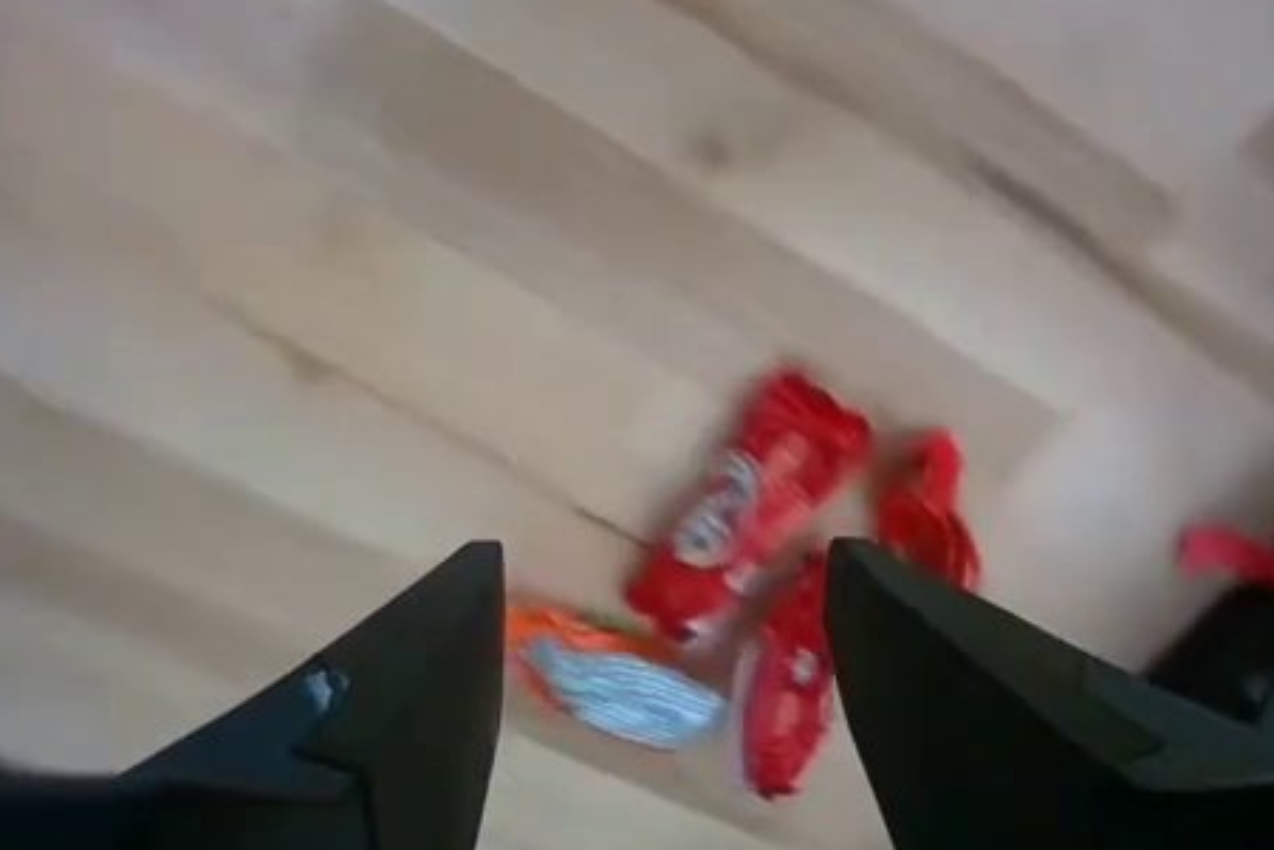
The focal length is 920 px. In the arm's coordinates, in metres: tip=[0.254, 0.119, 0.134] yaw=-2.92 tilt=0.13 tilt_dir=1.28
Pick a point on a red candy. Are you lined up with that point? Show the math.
Red candy: pixel (798, 447)
Going straight down, the gripper lands at: (682, 254)
Error right in the picture ≈ 0.032 m
Error up in the picture ≈ -0.047 m
Picture right, in the arm's axes = (cos(yaw), sin(yaw)) = (cos(-2.92), sin(-2.92)) = (-0.976, -0.220)
Picture up, in the arm's axes = (-sin(yaw), cos(yaw)) = (0.220, -0.976)
Move = error right × picture right + error up × picture up = 0.032 × (-0.976, -0.220) + (-0.047) × (0.220, -0.976) = (-0.042, 0.039) m
Goal = tip + move = (0.254, 0.119) + (-0.042, 0.039) = (0.212, 0.158) m
Length of the move = √((-0.042)² + 0.039²) = 0.057 m
Lined up (within 0.02 m)? 0.057 ≥ 0.02, so no
